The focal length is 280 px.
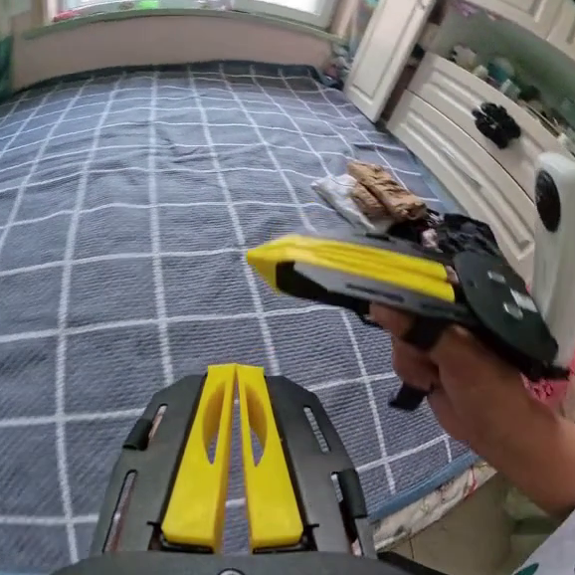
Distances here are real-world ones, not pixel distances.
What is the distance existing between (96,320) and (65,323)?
62mm

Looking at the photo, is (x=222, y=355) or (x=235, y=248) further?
(x=235, y=248)

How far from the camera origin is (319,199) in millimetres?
819

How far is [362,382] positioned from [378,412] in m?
0.067

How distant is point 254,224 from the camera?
0.673m

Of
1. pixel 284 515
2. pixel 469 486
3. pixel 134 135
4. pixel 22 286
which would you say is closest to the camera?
pixel 284 515

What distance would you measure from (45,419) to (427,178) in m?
1.525

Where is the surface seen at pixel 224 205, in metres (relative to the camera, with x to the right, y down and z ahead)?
(-0.149, -0.210, 0.690)

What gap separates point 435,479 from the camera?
450mm

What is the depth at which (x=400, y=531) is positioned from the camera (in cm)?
37.8

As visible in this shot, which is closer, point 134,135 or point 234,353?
point 234,353

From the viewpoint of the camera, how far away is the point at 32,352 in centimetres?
33.5

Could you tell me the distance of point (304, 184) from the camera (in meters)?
0.844

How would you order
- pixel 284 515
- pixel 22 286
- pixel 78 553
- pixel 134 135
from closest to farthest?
pixel 284 515
pixel 78 553
pixel 22 286
pixel 134 135

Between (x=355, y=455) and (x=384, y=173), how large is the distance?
818mm

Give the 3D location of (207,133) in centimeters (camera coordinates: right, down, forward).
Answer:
(-24.7, -54.9, 90.2)

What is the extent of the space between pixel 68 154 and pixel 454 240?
112.9 cm

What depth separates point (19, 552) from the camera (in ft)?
0.456

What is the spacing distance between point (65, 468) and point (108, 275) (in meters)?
0.361

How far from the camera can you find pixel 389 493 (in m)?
0.406

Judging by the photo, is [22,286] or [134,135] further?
[134,135]

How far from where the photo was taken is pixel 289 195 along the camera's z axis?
787mm

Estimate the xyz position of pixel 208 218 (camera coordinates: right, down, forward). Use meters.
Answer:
(-0.179, -0.169, 0.648)
